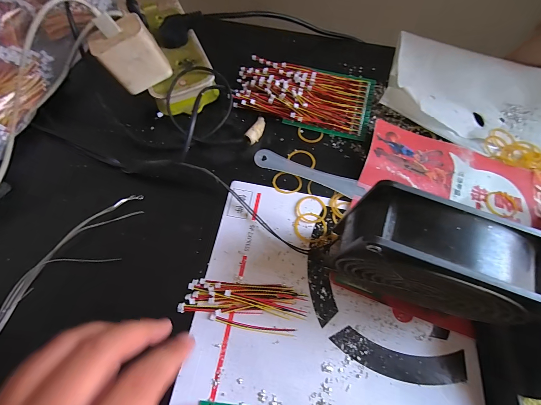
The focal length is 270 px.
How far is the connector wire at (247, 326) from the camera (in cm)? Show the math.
Edges: (208, 316), (293, 334)
Actual size ≈ 7.3 cm
Size in the image = √((293 - 208)² + (334 - 316)²) = 87 px
Distance from the camera = focal length × actual size / size in the image = 270 × 7.3 / 87 = 22.7 cm
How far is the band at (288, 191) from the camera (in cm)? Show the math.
Edges: (271, 182), (302, 182)
Actual size ≈ 3.3 cm
Size in the image = 302 - 271 = 31 px
Distance from the camera = focal length × actual size / size in the image = 270 × 3.3 / 31 = 28.7 cm
